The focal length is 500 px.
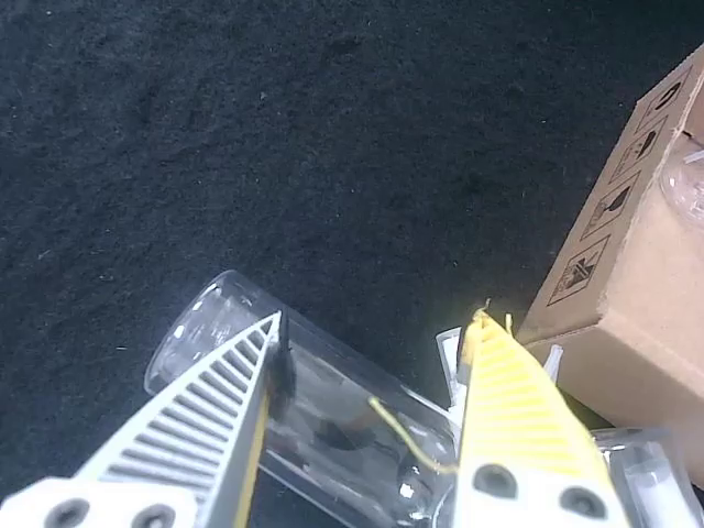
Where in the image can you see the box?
(627, 275)

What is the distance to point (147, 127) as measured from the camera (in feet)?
0.633

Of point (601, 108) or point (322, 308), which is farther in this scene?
point (601, 108)

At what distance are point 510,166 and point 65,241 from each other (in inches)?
6.85

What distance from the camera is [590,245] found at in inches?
6.79

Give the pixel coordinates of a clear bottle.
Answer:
(330, 424)

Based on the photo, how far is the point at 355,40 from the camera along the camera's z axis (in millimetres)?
225

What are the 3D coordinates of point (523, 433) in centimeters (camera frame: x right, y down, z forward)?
(3.2, 3.1, 8.7)

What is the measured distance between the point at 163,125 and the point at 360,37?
0.096 m

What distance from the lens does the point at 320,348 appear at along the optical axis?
153 mm

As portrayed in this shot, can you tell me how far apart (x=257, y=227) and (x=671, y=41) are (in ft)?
0.775

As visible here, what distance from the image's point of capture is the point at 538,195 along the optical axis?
0.685ft

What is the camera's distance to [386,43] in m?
0.226

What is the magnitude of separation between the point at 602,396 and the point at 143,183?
0.569 ft

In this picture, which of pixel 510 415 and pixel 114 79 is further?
pixel 114 79

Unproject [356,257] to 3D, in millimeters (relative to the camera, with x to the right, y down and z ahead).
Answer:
(6, 1, 186)

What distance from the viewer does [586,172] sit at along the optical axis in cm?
21.7

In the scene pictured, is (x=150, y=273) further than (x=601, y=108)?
No

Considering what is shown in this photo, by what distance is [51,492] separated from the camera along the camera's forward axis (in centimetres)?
6.8
